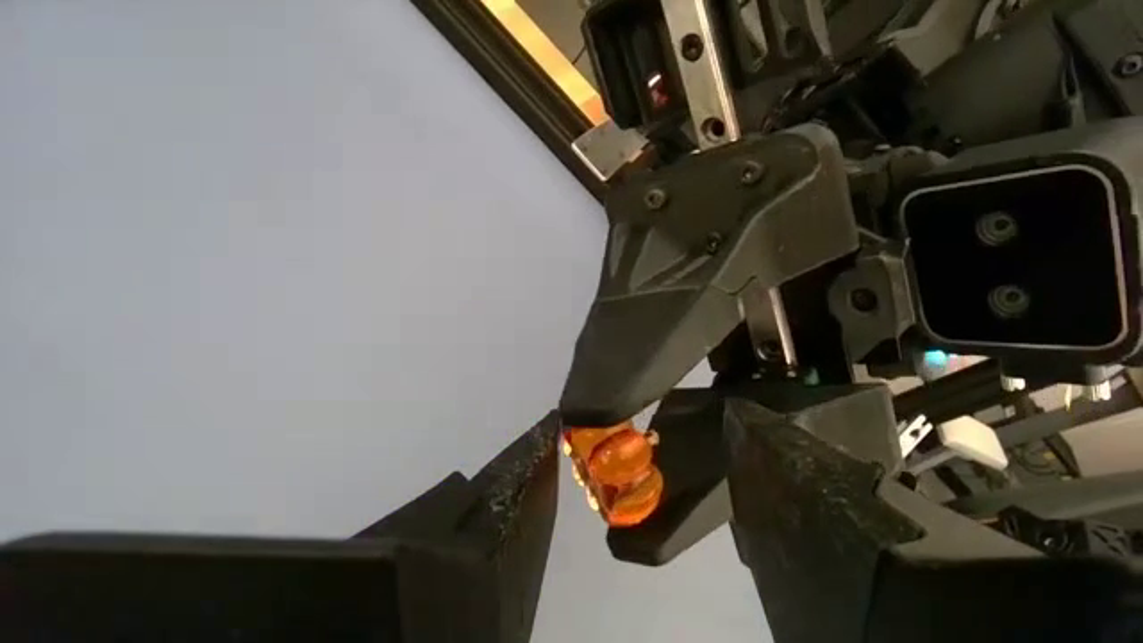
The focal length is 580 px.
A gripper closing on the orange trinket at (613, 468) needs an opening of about 14 millimeters.
